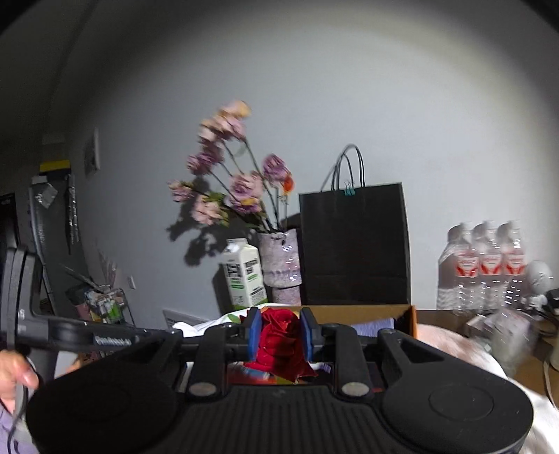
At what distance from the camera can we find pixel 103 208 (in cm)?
155.1

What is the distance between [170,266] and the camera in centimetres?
118.7

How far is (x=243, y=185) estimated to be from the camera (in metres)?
0.557

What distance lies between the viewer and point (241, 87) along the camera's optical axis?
725mm

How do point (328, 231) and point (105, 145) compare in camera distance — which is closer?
point (328, 231)

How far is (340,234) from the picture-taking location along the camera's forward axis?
58.0 centimetres

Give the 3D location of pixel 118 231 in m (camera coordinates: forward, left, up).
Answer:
(1.472, 1.072, 0.131)

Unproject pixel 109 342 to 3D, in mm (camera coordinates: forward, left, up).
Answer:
(165, 136, -72)

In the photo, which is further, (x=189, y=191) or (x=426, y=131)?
(x=189, y=191)

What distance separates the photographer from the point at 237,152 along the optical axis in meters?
0.793

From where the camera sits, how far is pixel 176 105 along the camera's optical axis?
911 mm

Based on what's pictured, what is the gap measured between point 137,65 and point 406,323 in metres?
1.699

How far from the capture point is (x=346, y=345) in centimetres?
8.0

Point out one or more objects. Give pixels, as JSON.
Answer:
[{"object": "red rose", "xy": [280, 339]}]

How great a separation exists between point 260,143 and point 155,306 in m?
1.153

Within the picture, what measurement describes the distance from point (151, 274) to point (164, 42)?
49.51 inches

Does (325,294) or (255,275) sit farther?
(255,275)

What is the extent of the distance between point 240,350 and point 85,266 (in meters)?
2.934
